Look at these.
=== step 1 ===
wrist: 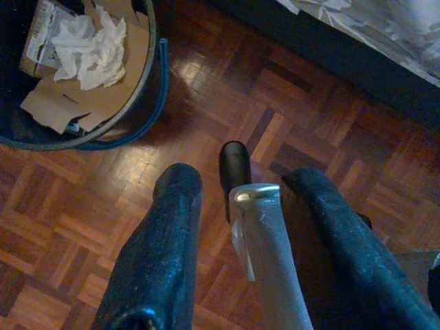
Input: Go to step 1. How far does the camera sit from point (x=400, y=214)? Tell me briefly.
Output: Estimated at 26.5 inches.
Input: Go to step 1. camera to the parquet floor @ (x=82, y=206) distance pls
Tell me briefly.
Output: It's about 25.5 inches away.
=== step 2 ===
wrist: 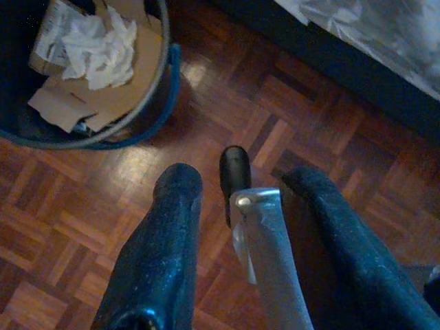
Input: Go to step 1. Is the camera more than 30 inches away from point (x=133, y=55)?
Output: No
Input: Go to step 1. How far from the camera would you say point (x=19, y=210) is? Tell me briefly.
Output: Approximately 25.4 inches.
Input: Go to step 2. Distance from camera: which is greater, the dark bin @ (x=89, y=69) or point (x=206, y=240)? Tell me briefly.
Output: Point (x=206, y=240) sits farther back.
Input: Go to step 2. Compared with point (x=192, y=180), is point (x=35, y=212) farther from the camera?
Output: Yes
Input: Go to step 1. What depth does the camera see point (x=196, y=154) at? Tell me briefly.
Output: It's roughly 25.5 inches from the lens.
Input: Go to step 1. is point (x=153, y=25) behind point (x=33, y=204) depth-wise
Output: No
